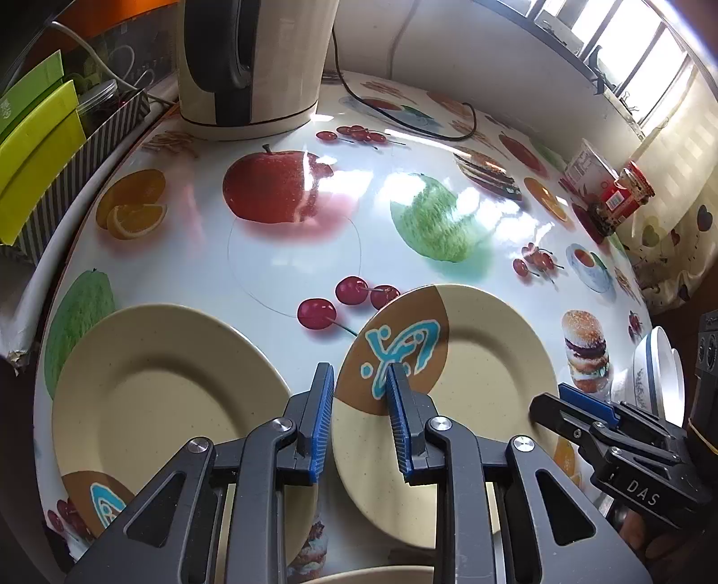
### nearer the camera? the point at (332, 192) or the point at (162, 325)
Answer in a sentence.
Between the point at (332, 192) and the point at (162, 325), the lens is nearest to the point at (162, 325).

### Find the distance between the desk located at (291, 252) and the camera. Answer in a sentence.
In camera coordinates, the desk located at (291, 252) has a depth of 15.9 centimetres.

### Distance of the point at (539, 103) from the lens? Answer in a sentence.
The z-distance from the camera to the point at (539, 103) is 34.0 centimetres.

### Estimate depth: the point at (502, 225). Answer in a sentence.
The distance between the lens and the point at (502, 225) is 22.3 centimetres.

